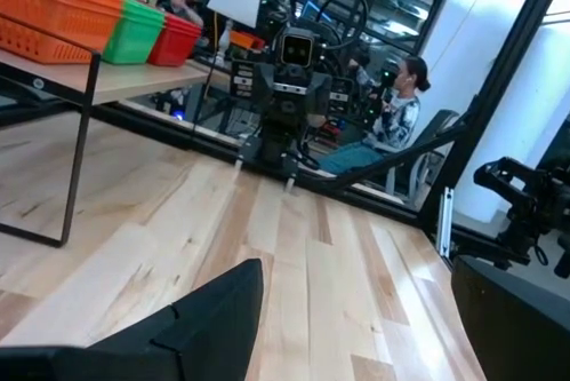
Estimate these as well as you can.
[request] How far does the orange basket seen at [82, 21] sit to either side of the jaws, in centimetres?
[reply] The side offset from the fingertips to the orange basket seen at [82, 21] works out to 23 centimetres left.
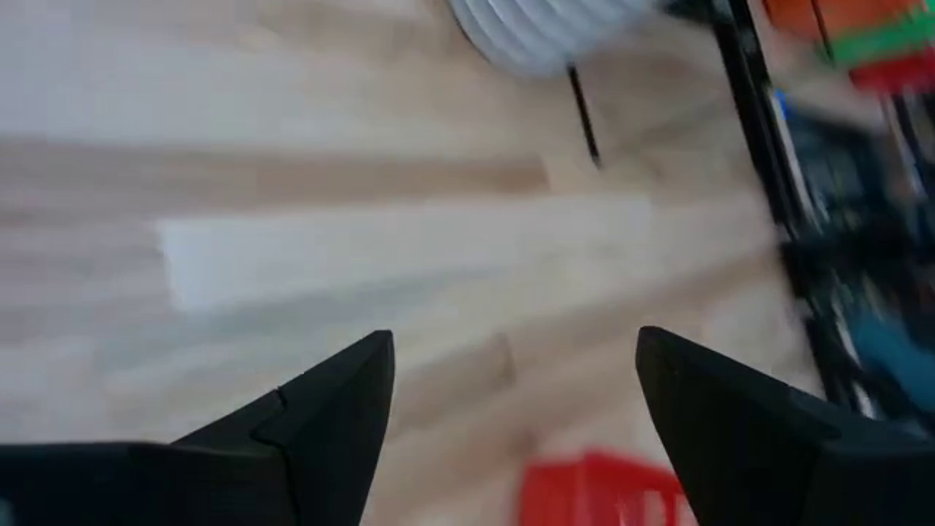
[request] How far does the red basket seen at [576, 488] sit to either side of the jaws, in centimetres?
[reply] The side offset from the fingertips to the red basket seen at [576, 488] works out to 5 centimetres right.
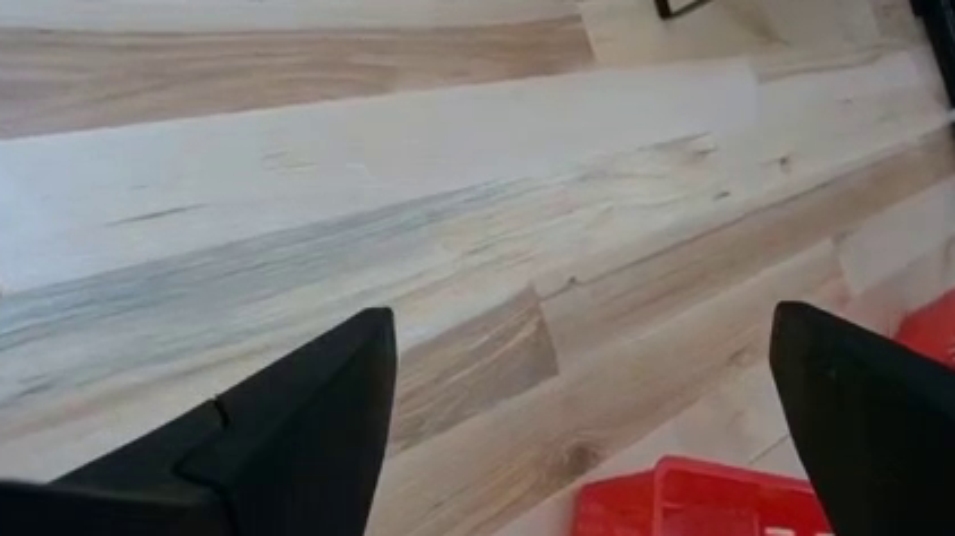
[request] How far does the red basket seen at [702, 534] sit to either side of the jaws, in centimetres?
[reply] The side offset from the fingertips to the red basket seen at [702, 534] works out to 8 centimetres right.
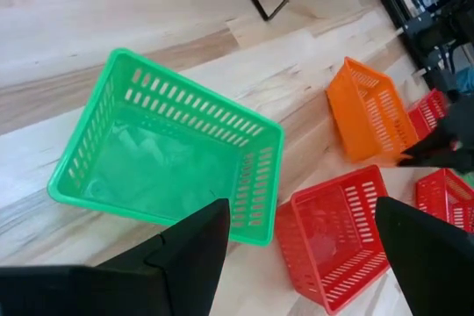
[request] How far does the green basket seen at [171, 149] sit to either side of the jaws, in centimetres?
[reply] The side offset from the fingertips to the green basket seen at [171, 149] works out to 11 centimetres left.
